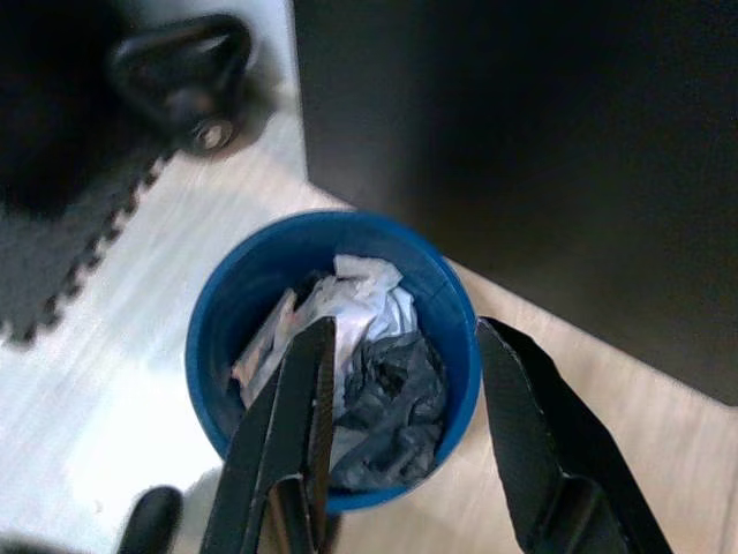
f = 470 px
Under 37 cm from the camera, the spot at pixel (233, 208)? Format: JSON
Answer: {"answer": false}
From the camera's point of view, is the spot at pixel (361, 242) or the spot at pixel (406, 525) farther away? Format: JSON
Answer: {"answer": "spot at pixel (406, 525)"}
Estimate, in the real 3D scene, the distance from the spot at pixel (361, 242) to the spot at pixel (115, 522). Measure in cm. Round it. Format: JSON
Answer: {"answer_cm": 53}
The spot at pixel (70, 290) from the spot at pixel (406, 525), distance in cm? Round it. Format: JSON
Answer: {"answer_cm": 63}
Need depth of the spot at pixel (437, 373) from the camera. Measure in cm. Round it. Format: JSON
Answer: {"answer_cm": 53}
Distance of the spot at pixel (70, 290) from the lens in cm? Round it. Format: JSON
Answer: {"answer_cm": 74}
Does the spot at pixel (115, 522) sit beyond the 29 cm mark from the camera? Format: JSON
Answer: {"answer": true}
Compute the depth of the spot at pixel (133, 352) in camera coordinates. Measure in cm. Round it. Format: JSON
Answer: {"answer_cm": 72}
